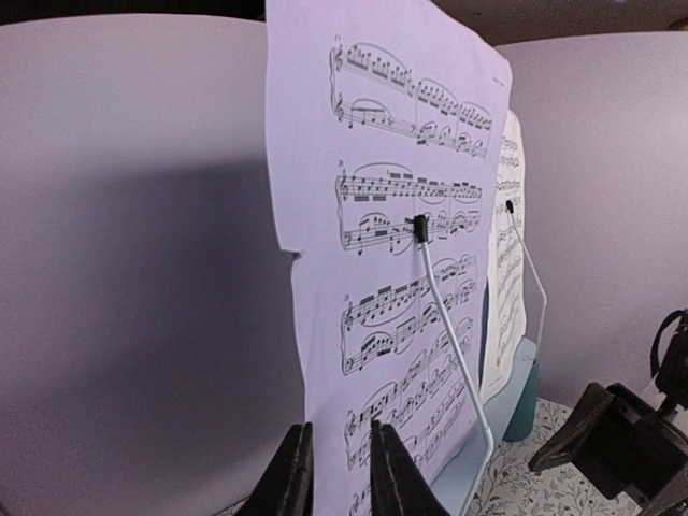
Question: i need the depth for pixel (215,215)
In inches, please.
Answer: about 22.4 in

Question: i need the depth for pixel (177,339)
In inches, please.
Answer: about 21.5 in

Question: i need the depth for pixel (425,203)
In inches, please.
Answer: about 6.9 in

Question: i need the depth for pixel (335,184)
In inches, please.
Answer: about 4.7 in

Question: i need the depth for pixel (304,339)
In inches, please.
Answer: about 4.3 in

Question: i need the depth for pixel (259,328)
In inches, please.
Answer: about 25.9 in

